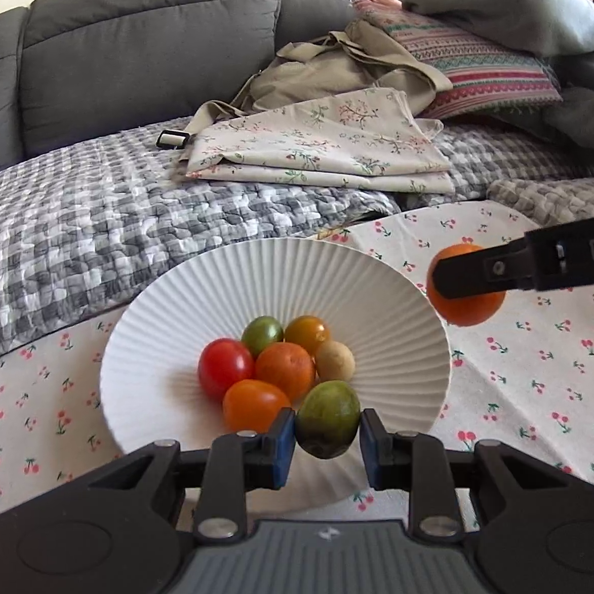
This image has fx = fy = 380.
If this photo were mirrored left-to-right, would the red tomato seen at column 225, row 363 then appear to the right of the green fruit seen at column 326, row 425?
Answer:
yes
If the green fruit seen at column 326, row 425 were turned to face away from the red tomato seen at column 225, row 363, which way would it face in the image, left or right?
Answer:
right
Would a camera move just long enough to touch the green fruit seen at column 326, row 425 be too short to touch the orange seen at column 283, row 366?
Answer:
yes
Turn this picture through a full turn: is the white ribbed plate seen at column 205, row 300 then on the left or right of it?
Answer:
left
